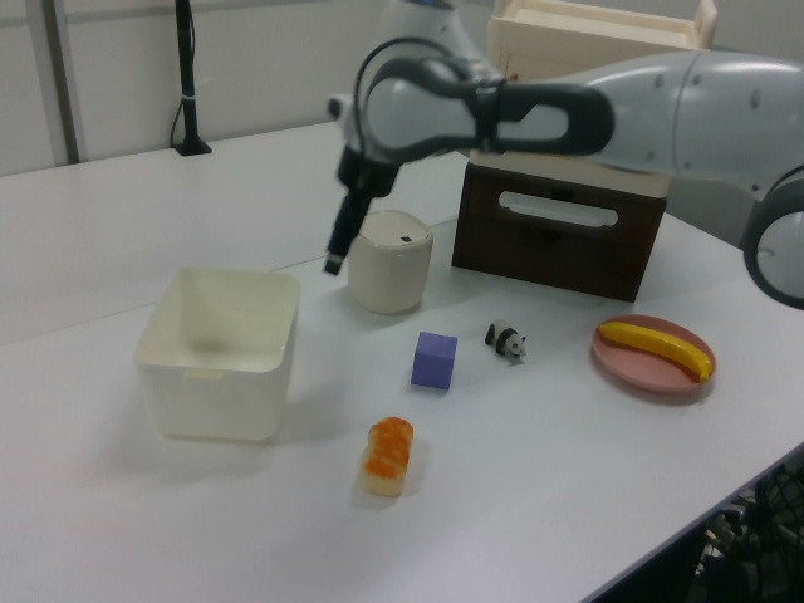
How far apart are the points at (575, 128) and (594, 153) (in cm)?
3.2
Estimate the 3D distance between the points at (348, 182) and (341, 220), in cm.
4.9
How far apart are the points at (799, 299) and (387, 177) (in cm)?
49.4
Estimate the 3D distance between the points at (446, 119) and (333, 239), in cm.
26.5
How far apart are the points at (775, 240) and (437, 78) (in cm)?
34.0
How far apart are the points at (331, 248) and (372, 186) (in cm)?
9.1
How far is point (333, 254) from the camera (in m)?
0.971
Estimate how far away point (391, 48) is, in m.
0.833
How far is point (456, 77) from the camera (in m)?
0.775
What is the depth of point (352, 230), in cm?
93.1
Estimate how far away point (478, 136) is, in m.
0.719
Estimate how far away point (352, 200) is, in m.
0.945
